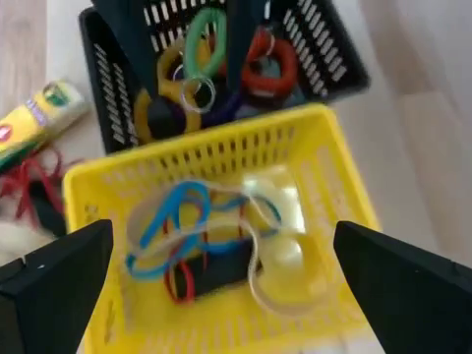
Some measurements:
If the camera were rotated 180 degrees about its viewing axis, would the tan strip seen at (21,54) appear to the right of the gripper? Yes.
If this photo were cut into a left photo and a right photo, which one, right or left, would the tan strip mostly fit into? Left.
